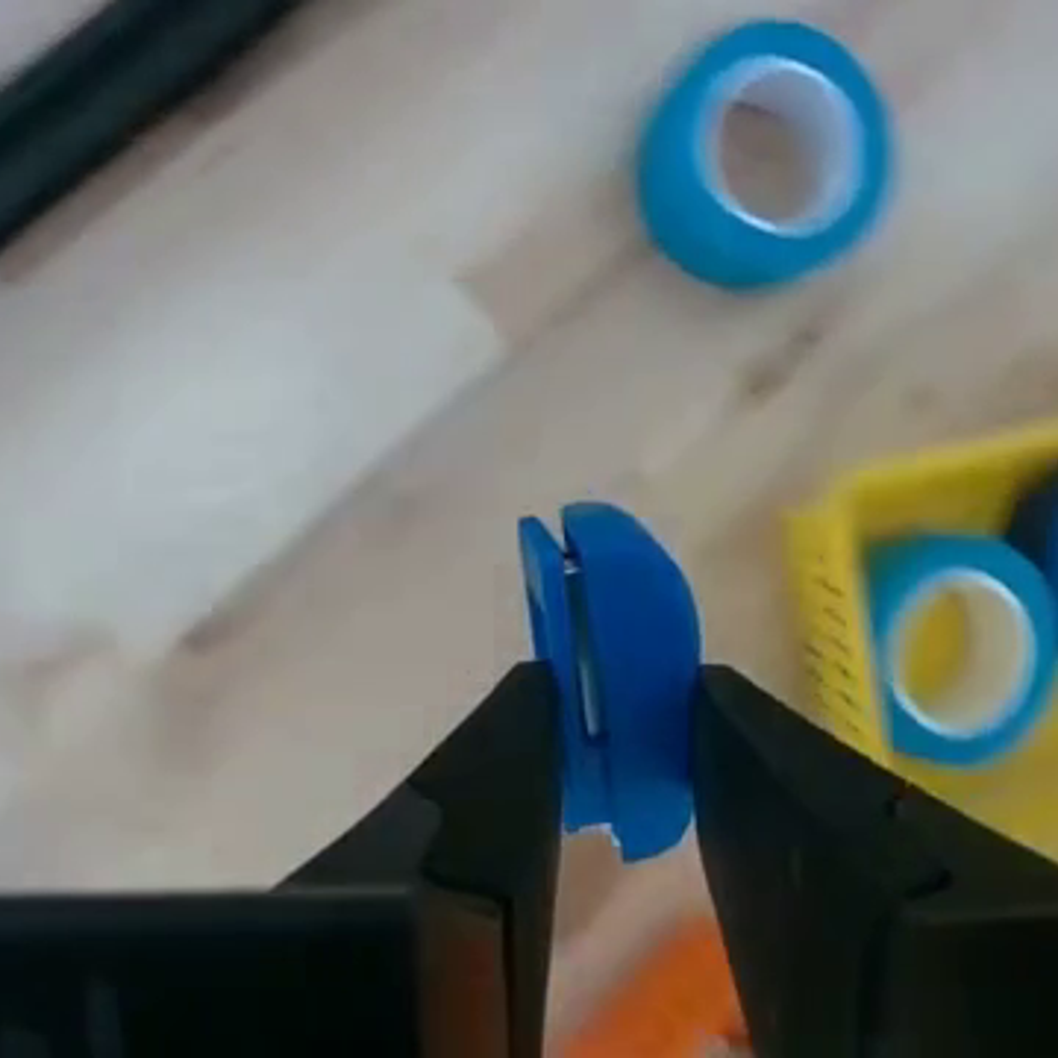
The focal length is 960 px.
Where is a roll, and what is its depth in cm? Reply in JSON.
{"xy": [771, 69], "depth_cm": 22.8}
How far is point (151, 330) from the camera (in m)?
0.23
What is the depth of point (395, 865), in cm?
6.2
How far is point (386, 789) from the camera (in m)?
0.25
